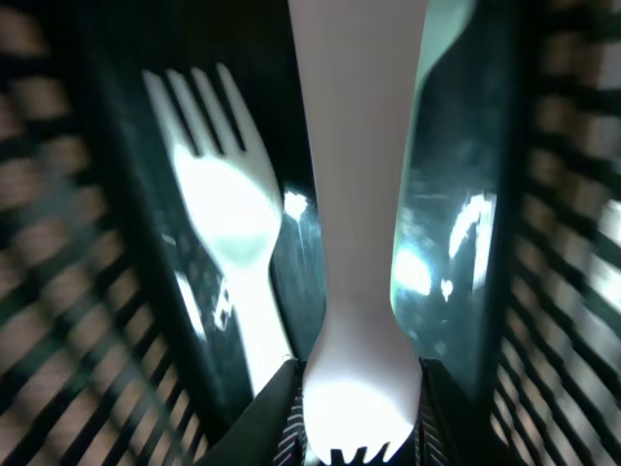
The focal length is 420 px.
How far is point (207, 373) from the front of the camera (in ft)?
0.507

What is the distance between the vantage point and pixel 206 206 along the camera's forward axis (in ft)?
0.402

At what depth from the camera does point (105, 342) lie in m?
0.106

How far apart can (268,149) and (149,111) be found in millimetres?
31

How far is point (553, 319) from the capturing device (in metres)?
0.100

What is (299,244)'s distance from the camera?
0.128 metres

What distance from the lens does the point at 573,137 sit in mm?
83

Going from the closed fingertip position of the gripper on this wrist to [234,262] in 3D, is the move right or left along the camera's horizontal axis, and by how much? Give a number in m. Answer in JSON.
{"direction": "left", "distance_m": 0.031}

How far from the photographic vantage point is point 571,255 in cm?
8.9

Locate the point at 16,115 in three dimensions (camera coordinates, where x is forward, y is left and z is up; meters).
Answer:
(0.085, 0.056, 0.022)

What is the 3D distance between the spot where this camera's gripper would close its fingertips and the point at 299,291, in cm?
4.8

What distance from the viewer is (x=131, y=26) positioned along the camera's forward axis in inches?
4.00

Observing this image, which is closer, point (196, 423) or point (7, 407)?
point (7, 407)

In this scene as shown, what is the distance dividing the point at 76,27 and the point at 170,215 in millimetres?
50

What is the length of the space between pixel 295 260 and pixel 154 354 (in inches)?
1.91

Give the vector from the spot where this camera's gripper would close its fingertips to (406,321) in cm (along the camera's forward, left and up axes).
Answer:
(5.0, -2.5, 0.3)

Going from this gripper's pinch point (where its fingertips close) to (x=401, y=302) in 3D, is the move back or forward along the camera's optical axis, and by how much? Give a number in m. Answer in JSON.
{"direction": "forward", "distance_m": 0.045}

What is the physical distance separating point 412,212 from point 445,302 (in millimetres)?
37

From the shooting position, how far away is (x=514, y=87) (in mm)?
103

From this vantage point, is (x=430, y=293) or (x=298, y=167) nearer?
(x=298, y=167)

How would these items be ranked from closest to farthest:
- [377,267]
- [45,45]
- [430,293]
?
[377,267], [45,45], [430,293]

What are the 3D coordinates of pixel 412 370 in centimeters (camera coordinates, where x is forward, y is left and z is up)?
(8.0, -2.0, -2.7)

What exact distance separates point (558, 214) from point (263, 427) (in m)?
0.078

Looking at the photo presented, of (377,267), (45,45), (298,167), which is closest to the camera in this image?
(377,267)

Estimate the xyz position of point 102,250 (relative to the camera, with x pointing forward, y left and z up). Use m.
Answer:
(0.106, 0.050, -0.004)

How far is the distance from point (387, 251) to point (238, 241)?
0.068m

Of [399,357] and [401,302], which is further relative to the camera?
[401,302]
